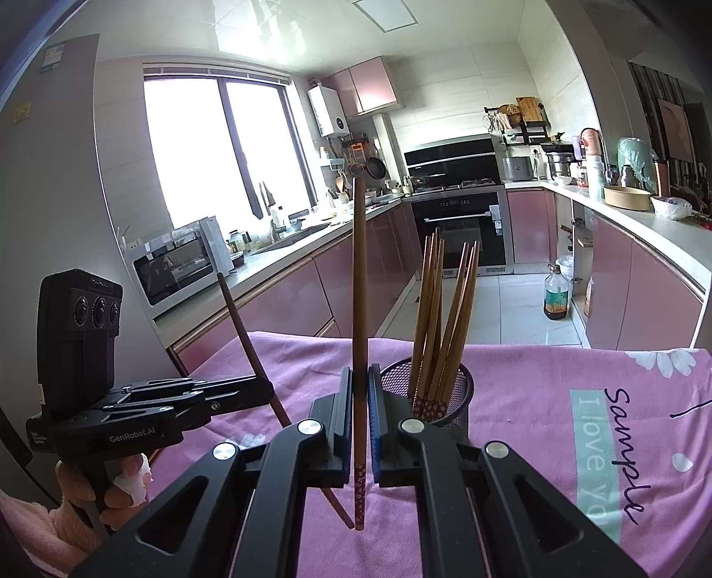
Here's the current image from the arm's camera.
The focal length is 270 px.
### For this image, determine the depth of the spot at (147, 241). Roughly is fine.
95 centimeters

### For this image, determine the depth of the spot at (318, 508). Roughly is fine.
21 centimeters

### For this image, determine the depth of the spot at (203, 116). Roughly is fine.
123 centimeters

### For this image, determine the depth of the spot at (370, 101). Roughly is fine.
205 centimeters

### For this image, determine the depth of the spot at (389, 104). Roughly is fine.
201 centimeters

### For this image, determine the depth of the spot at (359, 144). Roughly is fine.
242 centimeters

